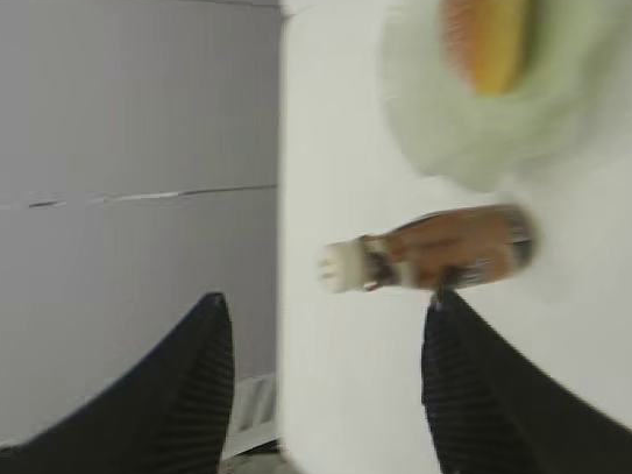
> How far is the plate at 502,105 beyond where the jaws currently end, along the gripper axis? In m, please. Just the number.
0.318
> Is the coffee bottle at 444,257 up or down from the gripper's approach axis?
down
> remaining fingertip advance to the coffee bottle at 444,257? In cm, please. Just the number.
23.4
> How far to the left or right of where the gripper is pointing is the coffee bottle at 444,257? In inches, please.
3.4 right
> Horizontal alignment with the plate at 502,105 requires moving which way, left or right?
right
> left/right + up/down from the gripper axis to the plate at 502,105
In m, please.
0.141 right, then 0.050 down
